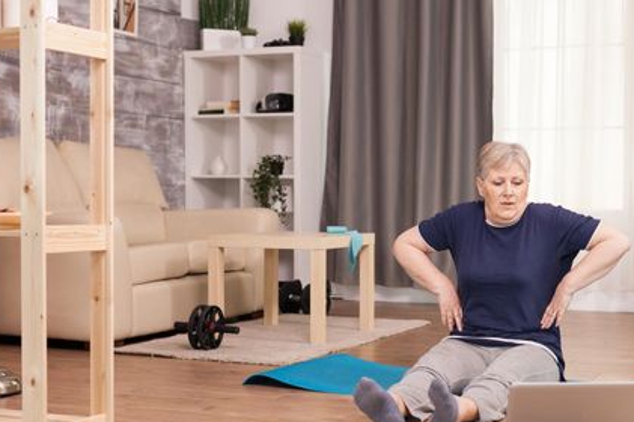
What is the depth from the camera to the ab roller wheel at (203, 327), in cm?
465.2
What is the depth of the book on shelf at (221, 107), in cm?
702.7
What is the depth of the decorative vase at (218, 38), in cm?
706.2
